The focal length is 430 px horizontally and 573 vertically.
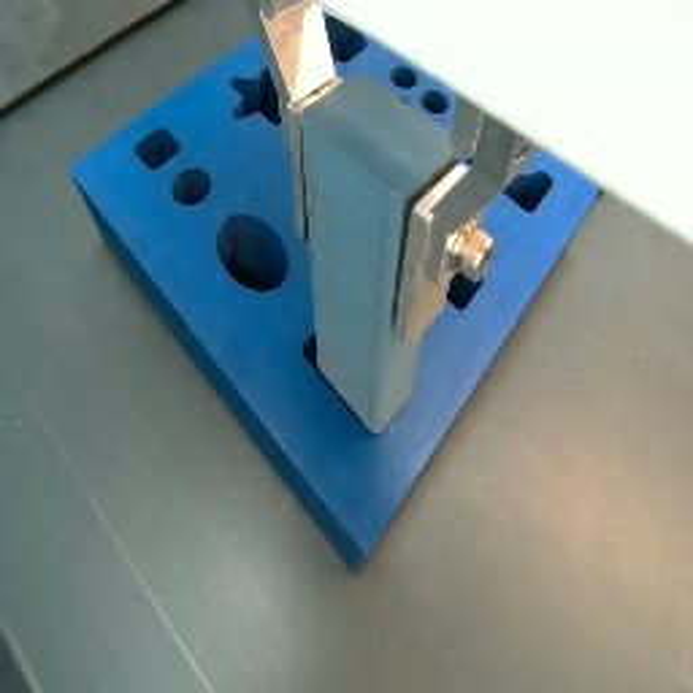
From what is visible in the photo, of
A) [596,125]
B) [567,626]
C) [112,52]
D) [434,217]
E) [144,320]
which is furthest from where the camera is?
[112,52]

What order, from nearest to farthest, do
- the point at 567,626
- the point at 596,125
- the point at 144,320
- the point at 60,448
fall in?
the point at 596,125 → the point at 567,626 → the point at 60,448 → the point at 144,320

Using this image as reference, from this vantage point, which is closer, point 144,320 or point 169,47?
point 144,320

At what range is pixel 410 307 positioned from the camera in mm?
130

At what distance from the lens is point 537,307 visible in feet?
0.927

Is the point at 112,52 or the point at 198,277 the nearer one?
the point at 198,277

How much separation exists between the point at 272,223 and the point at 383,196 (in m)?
0.131

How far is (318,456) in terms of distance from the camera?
18.5 cm

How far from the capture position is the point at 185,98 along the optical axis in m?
0.268

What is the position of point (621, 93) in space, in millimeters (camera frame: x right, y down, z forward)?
(41, -28, 60)

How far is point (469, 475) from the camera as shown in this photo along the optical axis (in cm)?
23.6

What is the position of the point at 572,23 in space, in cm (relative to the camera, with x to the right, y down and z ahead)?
(3.4, -3.6, 6.1)

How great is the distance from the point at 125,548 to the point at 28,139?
10.03 inches

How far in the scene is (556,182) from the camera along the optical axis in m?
0.257

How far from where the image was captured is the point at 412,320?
0.135 meters

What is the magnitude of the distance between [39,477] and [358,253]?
7.97 inches

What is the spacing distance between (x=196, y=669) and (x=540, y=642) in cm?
16.5

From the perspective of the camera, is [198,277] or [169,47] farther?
[169,47]

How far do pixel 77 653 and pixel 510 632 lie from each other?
206 millimetres

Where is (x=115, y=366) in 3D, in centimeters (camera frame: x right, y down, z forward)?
(-13.3, 0.8, 25.0)

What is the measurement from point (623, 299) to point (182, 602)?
0.308 meters

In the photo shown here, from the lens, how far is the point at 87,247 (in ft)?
0.925

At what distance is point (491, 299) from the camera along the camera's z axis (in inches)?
8.71
